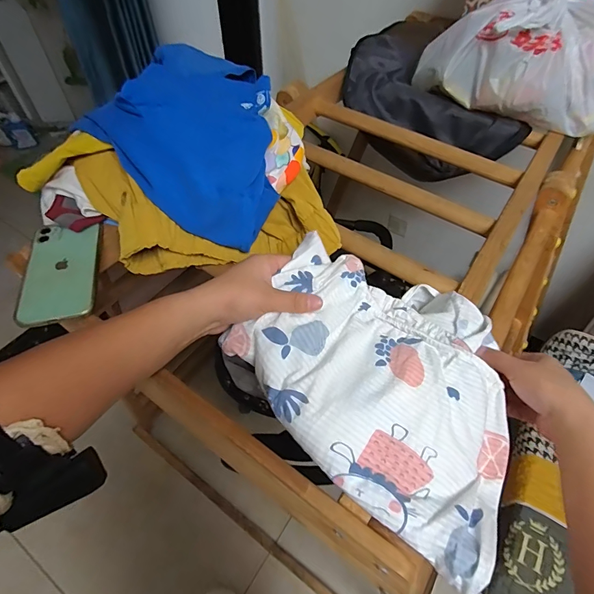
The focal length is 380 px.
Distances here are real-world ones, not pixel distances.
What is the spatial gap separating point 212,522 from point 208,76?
130.2 centimetres

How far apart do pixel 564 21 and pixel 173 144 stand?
662mm

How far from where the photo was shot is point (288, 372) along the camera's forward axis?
351mm

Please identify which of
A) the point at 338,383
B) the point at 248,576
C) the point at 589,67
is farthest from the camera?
the point at 248,576

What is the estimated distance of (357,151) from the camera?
1.419m

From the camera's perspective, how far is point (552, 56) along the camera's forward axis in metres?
0.599

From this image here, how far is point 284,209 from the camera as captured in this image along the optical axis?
0.503 metres

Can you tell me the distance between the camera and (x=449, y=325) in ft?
1.333

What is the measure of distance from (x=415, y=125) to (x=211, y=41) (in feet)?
2.068

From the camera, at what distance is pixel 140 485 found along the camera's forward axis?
1.310m

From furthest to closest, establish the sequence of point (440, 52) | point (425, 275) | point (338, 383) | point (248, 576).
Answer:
point (248, 576)
point (440, 52)
point (425, 275)
point (338, 383)

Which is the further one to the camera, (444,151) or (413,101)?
(413,101)

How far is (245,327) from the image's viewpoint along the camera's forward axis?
361mm

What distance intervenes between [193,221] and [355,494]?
32.2 cm

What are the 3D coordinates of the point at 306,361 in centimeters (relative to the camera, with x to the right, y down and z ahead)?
(0.9, 5.9, 35.2)

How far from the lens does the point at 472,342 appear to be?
397 mm

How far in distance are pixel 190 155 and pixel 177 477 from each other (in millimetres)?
1239

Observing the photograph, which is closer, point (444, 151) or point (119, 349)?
point (119, 349)

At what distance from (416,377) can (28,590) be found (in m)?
1.362

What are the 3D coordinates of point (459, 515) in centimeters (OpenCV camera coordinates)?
(12.7, 17.0, 29.8)

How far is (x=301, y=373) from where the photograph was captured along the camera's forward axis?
1.141 ft

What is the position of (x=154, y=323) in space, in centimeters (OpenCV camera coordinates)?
(-11.9, 2.2, 32.3)

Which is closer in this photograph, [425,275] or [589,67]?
[425,275]
